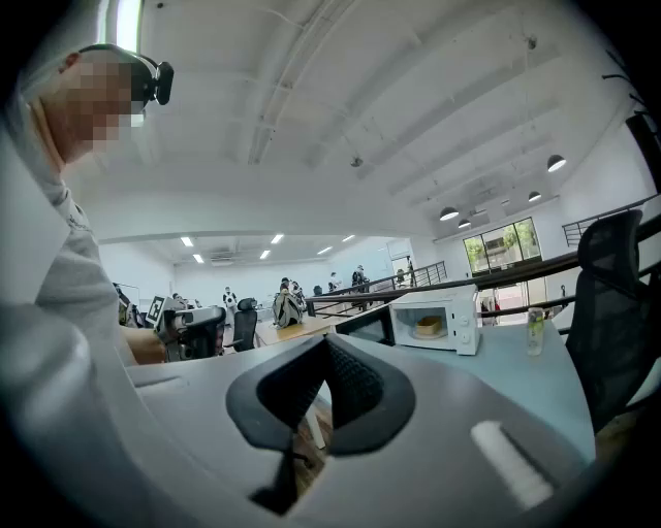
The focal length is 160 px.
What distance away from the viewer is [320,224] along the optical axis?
3050 mm

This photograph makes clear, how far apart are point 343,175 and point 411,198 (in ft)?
9.124

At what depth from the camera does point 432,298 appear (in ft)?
2.221

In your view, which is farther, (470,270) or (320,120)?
(470,270)

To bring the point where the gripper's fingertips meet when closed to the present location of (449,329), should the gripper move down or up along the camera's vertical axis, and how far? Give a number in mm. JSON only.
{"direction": "down", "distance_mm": 261}

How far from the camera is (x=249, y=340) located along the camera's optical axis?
1.735 m

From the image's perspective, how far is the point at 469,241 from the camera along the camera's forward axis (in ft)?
17.152

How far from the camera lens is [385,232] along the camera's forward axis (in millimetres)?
4208

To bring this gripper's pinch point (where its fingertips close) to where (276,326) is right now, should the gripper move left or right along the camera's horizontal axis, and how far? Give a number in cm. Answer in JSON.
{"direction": "left", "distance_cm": 67.0}

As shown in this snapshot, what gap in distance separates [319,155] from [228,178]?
1759 mm

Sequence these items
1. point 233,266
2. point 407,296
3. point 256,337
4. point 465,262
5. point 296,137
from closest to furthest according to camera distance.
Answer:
point 407,296
point 256,337
point 296,137
point 233,266
point 465,262

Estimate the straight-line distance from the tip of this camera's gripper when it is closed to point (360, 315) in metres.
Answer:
0.678

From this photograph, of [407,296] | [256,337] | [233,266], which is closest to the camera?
[407,296]

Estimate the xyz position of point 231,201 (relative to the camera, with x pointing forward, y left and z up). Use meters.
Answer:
(2.179, 1.506, 0.929)

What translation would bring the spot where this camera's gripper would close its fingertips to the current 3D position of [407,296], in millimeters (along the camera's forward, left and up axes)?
(799, -515, -177)

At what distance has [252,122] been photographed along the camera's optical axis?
1516 millimetres

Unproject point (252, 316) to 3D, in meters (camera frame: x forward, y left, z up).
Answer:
(1.897, 0.985, -0.748)

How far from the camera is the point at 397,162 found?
3308 mm

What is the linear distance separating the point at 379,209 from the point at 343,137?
7.442 ft

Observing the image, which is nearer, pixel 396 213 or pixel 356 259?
pixel 396 213

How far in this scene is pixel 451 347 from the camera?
1.793ft

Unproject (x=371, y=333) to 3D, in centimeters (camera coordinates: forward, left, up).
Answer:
(74.2, -22.9, -37.9)

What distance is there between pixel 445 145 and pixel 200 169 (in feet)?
16.651

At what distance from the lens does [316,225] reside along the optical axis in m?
2.996

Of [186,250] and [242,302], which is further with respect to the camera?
[186,250]

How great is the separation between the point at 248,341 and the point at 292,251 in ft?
12.326

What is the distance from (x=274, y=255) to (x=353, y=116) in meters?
4.399
